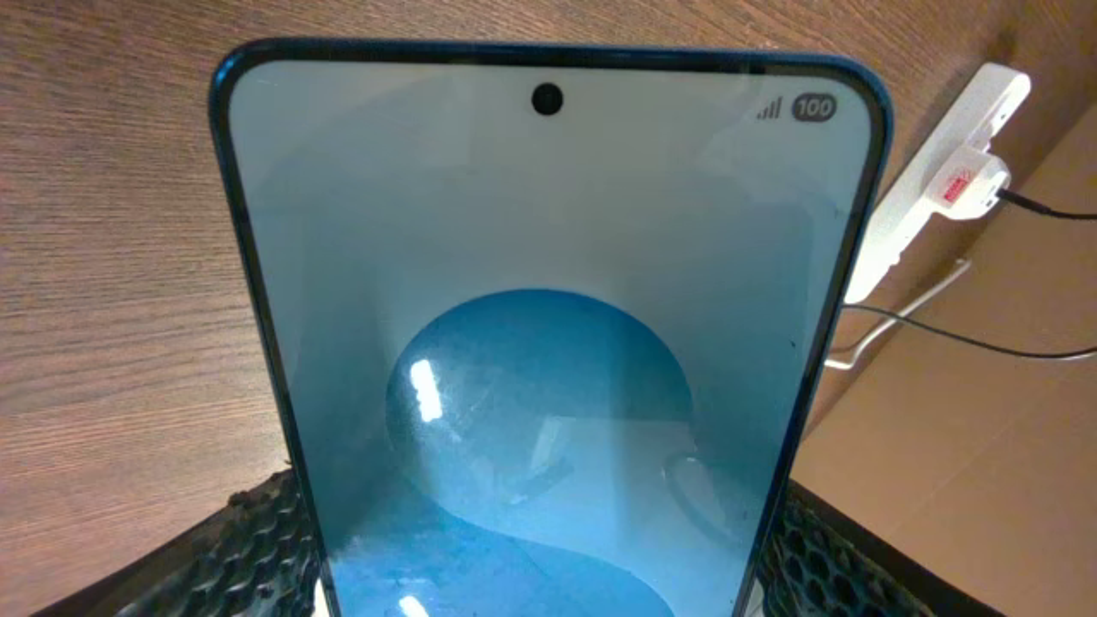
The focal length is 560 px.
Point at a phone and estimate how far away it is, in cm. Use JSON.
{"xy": [551, 223], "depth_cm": 5.9}
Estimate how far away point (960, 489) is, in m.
0.717
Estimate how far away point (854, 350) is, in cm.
69.5
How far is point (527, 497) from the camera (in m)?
0.078
